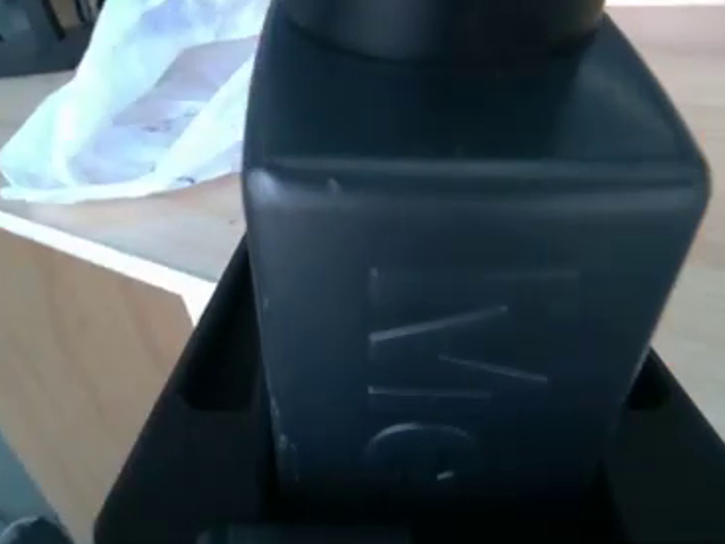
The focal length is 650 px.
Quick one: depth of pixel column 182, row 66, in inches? 25.5 inches.
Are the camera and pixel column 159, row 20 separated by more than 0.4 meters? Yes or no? Yes.
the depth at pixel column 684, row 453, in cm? 7.7 centimeters.
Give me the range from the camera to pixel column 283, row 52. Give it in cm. 6.1 centimeters.
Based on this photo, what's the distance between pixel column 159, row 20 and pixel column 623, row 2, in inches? 17.9 inches.
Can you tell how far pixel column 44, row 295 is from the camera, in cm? 99.2 centimeters.
